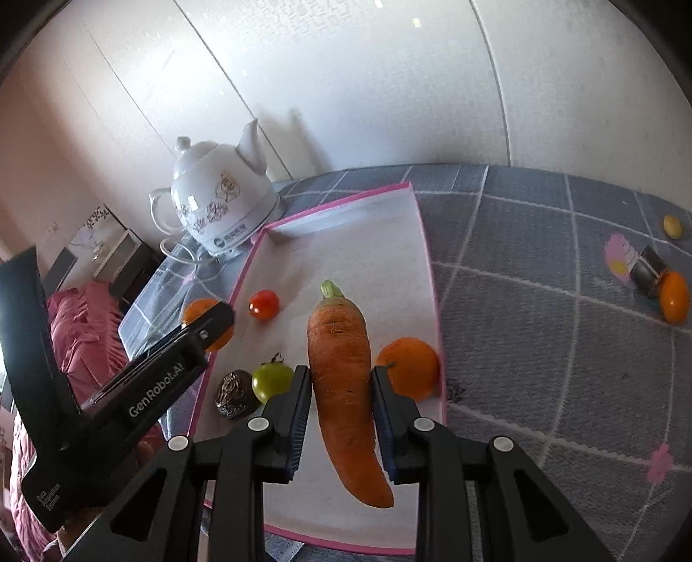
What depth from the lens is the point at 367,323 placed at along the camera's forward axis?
20.8 centimetres

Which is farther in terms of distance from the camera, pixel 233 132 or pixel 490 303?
pixel 233 132

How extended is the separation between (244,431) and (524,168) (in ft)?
1.211

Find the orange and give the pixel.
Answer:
(198,310)

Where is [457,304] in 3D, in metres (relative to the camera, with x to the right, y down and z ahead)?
(0.083, 0.016, 0.188)

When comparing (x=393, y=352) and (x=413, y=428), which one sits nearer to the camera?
(x=413, y=428)

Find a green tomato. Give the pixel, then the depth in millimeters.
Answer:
[272, 381], 171 millimeters

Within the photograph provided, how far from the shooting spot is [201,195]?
1.037 feet

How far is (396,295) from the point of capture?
214 mm

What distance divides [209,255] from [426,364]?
407mm

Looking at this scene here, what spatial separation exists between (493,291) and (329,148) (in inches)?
13.67

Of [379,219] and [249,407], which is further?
[379,219]

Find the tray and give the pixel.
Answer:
[346, 207]

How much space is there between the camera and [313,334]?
12.0 centimetres

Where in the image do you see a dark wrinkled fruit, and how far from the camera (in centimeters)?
(235, 393), 18.3 centimeters

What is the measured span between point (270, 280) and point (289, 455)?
0.820ft

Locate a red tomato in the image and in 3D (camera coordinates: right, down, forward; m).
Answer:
(264, 304), at (-0.077, 0.021, 0.245)

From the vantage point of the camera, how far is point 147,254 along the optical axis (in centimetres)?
188.9

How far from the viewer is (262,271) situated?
30.6 centimetres

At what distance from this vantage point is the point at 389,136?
33.9 centimetres

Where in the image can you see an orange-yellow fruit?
[675,299]

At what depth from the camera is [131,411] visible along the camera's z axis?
6.5 centimetres

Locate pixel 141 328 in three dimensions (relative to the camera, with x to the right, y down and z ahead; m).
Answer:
(-0.380, 0.081, 0.387)
